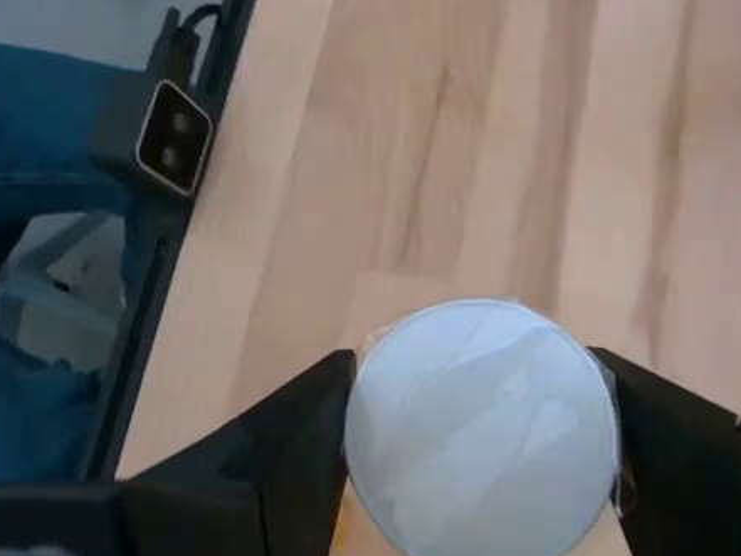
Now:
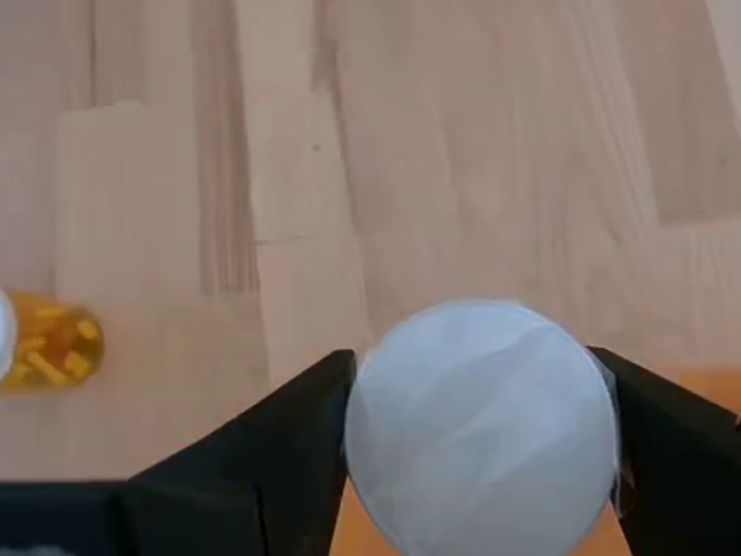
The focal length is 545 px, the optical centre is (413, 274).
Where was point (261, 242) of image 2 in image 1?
hidden
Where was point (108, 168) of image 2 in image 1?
hidden
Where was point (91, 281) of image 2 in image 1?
hidden
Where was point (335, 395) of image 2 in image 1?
on the gripper
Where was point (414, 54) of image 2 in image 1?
out of view
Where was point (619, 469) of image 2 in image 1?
on the gripper
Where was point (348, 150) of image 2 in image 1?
hidden
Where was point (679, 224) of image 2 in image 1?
out of view
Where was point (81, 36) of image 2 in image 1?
[403, 193]
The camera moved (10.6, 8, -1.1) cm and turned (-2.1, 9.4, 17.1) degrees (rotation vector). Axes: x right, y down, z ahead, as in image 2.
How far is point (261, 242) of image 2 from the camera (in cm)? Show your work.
Match in image 1: hidden, so can't triangulate
Depth by eye ≈ 25.1 cm
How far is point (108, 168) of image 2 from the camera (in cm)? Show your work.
Match in image 1: hidden, so can't triangulate
Depth by eye ≈ 25.7 cm
